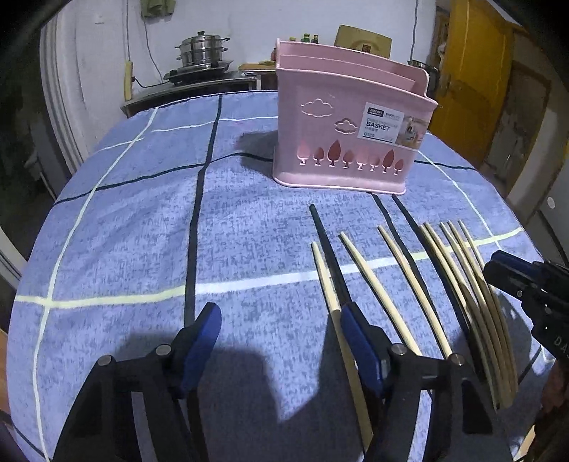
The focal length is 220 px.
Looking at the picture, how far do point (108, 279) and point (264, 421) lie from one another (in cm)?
14.5

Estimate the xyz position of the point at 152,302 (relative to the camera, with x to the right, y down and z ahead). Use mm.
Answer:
(-84, 35, 121)

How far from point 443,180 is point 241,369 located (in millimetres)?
328

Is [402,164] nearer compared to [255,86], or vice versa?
[402,164]

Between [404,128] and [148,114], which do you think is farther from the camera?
[148,114]

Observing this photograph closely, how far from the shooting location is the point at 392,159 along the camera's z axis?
17.8 cm

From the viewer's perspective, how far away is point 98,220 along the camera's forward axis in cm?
16.4

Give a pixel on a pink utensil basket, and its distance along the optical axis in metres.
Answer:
[352,142], 0.167 metres

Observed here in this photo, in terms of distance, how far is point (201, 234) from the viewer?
0.156 meters

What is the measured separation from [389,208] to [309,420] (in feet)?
0.605

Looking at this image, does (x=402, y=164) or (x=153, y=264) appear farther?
(x=402, y=164)

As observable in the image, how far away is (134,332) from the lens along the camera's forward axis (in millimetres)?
107

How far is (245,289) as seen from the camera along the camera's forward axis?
133 mm

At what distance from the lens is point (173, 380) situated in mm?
59

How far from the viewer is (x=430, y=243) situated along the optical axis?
16.2 cm

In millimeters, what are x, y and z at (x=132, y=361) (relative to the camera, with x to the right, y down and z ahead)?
(-58, 44, 62)

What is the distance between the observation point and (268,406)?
0.091m

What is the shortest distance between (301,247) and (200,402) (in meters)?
0.120
